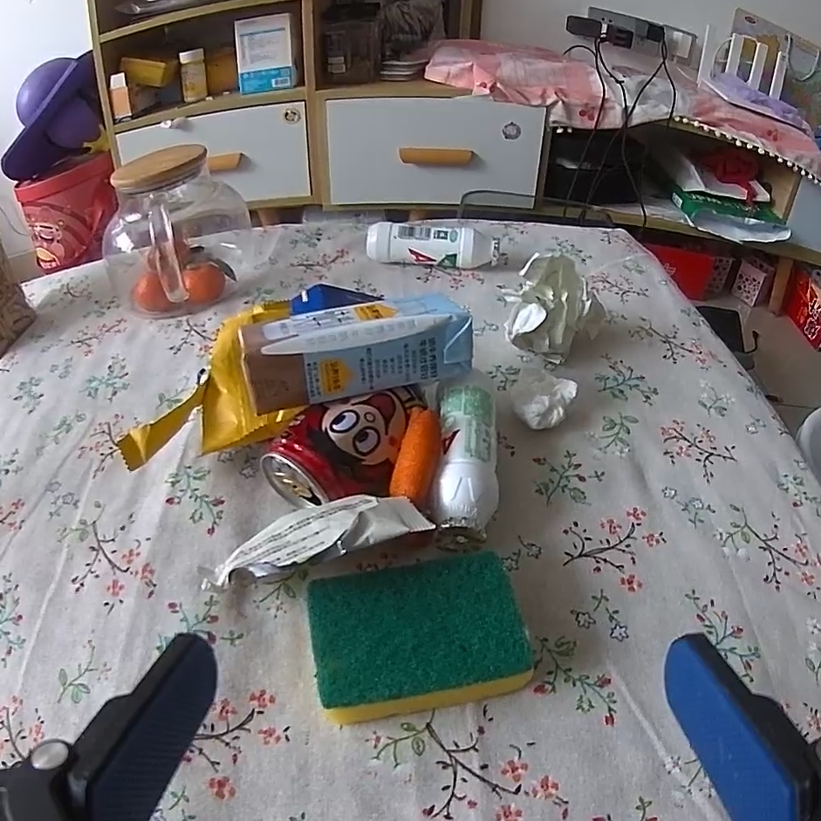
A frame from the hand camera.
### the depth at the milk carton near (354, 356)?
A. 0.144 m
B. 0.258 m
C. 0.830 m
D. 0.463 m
B

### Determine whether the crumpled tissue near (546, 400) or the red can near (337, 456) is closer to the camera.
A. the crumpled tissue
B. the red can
B

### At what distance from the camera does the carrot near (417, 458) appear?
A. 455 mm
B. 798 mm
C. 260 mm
C

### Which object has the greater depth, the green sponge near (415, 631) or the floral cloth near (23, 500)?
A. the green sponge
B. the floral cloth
B

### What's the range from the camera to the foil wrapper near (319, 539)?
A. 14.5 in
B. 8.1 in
B

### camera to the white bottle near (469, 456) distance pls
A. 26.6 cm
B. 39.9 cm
A

